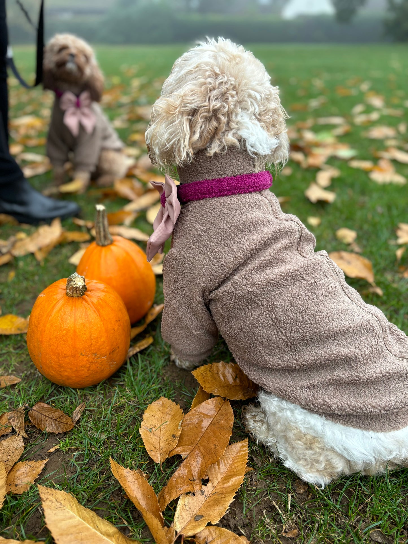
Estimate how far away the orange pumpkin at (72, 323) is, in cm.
55.1
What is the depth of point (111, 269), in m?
0.661
